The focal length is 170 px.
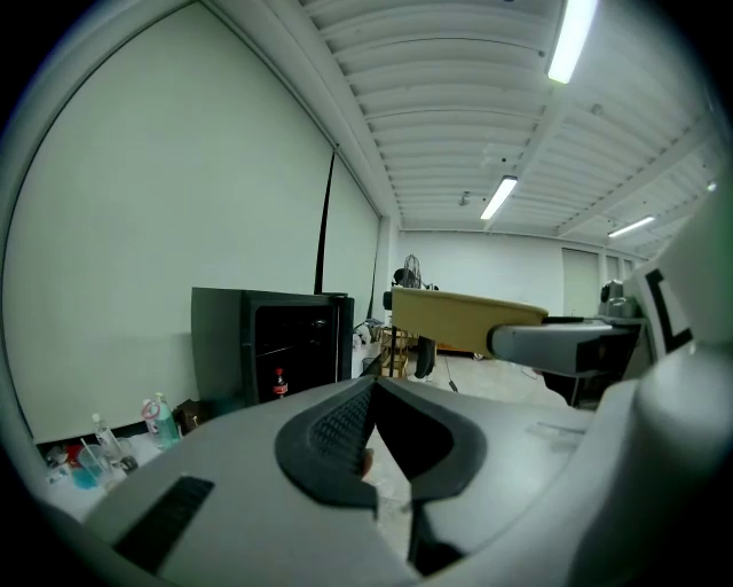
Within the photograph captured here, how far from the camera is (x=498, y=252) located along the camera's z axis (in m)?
3.289

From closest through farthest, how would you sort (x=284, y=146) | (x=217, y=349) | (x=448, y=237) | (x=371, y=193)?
(x=217, y=349) < (x=284, y=146) < (x=371, y=193) < (x=448, y=237)

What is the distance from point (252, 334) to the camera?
31.5 centimetres

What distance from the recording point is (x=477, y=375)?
2372mm

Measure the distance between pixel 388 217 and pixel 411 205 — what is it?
1.888 feet

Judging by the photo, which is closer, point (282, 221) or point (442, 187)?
point (282, 221)

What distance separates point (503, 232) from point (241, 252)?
454.2cm

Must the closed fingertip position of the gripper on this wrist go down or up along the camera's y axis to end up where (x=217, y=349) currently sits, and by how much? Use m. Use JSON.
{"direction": "down", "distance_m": 0.082}

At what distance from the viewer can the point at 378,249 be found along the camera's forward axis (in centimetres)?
316.2

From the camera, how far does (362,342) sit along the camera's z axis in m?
2.375

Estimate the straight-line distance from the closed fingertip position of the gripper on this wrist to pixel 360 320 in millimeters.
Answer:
2484

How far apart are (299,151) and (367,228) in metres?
1.602

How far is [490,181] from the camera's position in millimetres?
2089

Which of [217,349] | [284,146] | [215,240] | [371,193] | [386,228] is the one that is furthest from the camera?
[386,228]

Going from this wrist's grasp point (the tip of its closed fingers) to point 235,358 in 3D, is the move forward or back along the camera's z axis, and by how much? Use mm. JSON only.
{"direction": "forward", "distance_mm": 185}

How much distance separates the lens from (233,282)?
0.747 m

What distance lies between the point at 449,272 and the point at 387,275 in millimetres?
1492

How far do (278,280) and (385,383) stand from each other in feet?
3.710

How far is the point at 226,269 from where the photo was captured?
708 millimetres

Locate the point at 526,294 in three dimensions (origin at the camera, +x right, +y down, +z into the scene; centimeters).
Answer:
(348.8, 3.3, 305.7)

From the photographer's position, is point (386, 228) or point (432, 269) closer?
point (386, 228)

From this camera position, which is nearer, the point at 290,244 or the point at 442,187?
the point at 290,244

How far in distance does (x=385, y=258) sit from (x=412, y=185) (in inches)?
53.92

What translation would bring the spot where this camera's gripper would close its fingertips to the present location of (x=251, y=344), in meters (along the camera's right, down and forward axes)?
(-0.251, 0.054, 0.201)

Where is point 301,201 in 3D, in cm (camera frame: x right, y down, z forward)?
(-51.0, -69.8, 118.3)

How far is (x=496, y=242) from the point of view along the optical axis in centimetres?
331.7

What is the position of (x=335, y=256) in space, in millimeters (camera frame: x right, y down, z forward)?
(-341, -368, 1709)
